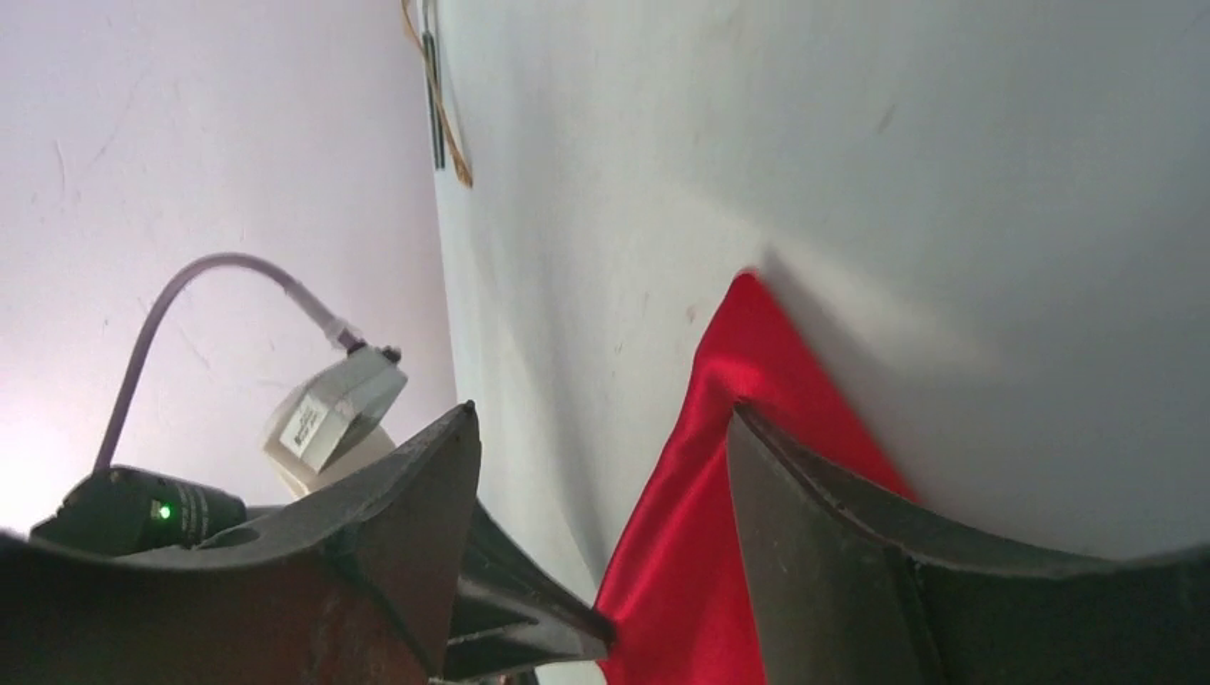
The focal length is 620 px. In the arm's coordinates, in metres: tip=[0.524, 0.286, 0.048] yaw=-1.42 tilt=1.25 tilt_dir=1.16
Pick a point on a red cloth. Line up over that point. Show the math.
Red cloth: pixel (712, 473)
Going straight down, the gripper lands at: (701, 394)
Offset right in the image ≈ 0.004 m
Offset up in the image ≈ -0.023 m
Image right, in the arm's axes = (cos(yaw), sin(yaw)) = (cos(-1.42), sin(-1.42)) = (0.150, -0.989)
Image up, in the arm's axes = (-sin(yaw), cos(yaw)) = (0.989, 0.150)
Move = offset right × image right + offset up × image up = 0.004 × (0.150, -0.989) + (-0.023) × (0.989, 0.150) = (-0.022, -0.007) m
Target = tip + move = (0.524, 0.286) + (-0.022, -0.007) = (0.502, 0.279) m
Length of the move = √((-0.022)² + (-0.007)²) = 0.023 m
Lined up before moving (within 0.02 m)? 0.023 ≥ 0.02, so no
